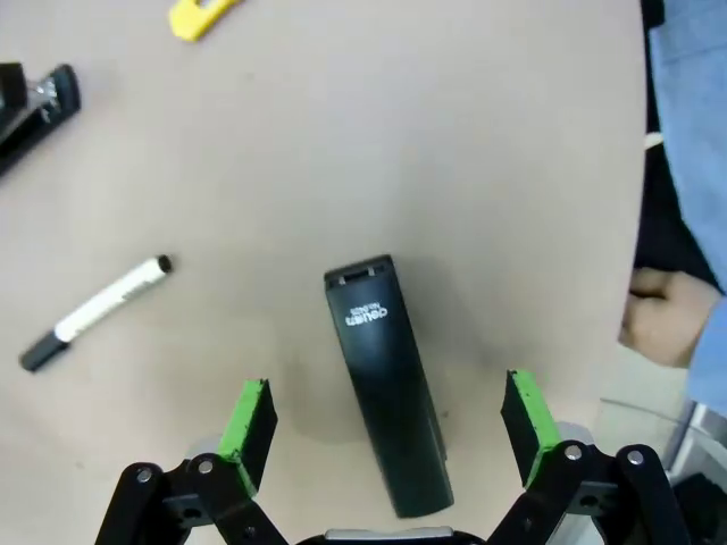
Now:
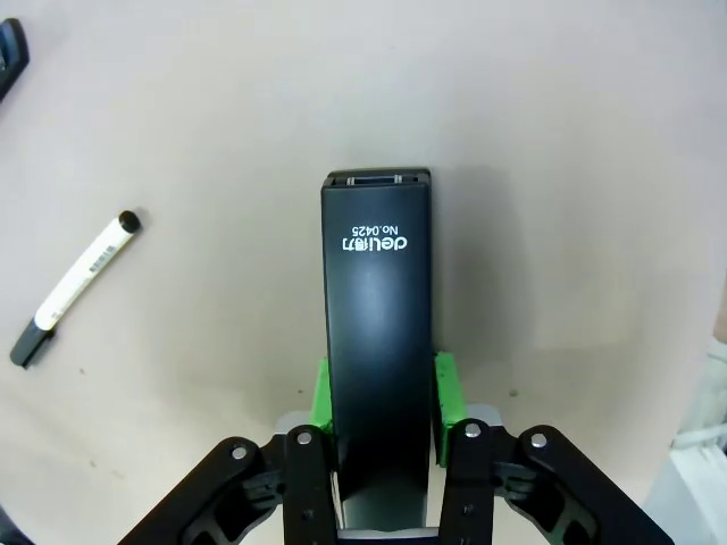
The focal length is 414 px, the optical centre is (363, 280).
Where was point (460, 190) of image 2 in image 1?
[415, 270]
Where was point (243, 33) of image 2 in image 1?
[275, 137]
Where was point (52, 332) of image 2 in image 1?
[69, 344]
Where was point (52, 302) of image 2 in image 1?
[78, 318]
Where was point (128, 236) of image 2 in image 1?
[163, 275]
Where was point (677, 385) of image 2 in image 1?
[574, 419]
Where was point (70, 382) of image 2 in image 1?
[77, 389]
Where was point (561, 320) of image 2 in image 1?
[480, 365]
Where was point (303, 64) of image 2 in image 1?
[316, 169]
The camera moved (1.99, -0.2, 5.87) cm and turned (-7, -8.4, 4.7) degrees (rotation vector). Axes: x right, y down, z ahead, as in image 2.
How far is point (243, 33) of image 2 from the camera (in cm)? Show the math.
Same point in image 1: (275, 137)
Lens distortion: too large to triangulate
Estimated depth ≈ 12.1 cm
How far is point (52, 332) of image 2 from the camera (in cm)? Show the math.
Same point in image 1: (69, 344)
Lens distortion: too large to triangulate
Estimated depth ≈ 17.5 cm
